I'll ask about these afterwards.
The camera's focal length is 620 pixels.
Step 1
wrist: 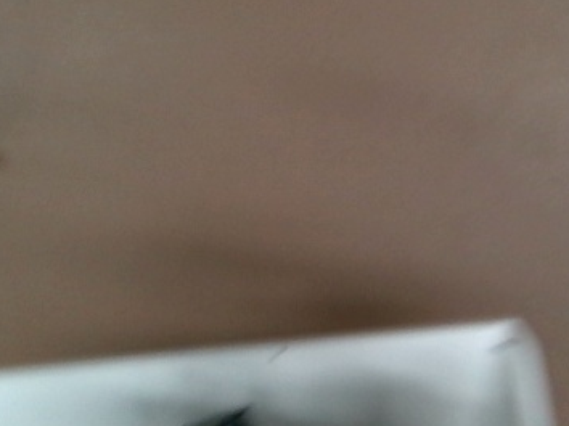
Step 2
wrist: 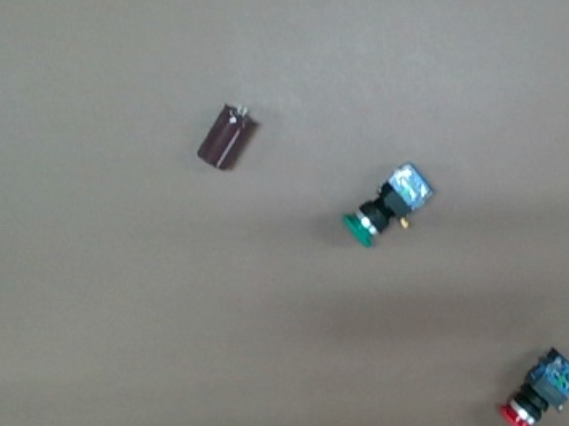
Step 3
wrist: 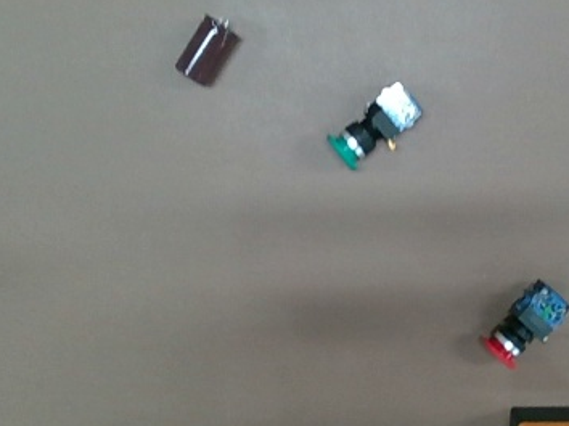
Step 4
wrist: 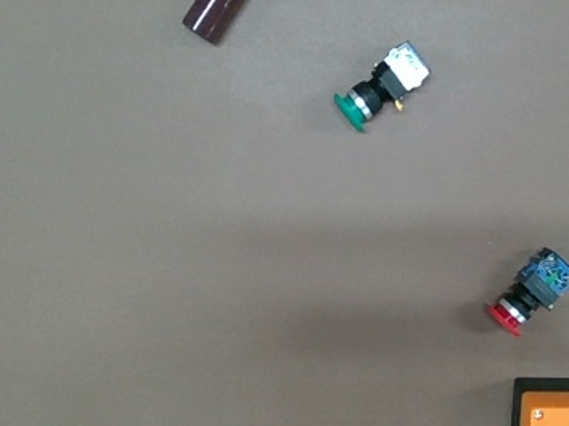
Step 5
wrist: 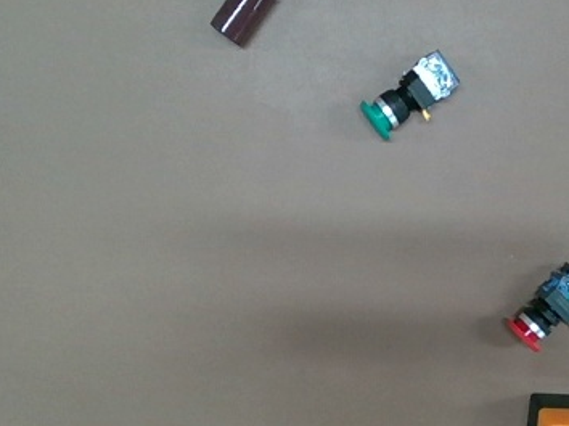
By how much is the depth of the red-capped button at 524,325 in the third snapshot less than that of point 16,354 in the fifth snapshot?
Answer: 8.0 cm
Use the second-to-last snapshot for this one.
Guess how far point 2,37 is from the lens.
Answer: 56.5 cm
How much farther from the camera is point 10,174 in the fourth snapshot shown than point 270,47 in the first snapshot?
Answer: 11.9 cm
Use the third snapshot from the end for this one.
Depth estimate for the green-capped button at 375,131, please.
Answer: 51.2 cm
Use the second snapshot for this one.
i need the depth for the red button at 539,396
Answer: 52.9 cm
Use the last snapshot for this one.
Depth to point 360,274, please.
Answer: 55.0 cm
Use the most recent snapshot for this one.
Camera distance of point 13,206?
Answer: 58.2 cm
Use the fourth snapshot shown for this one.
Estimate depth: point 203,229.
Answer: 56.9 cm
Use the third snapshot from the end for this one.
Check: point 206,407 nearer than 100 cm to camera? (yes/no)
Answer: Yes
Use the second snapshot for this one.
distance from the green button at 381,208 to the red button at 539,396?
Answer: 22.2 cm
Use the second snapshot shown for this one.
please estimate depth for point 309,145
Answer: 55.6 cm
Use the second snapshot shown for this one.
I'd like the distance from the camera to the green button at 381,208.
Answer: 53.0 cm
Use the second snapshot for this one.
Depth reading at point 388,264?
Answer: 55.8 cm
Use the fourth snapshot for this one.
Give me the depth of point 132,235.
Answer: 57.9 cm
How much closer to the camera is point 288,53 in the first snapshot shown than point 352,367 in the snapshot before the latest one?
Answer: 11.1 cm
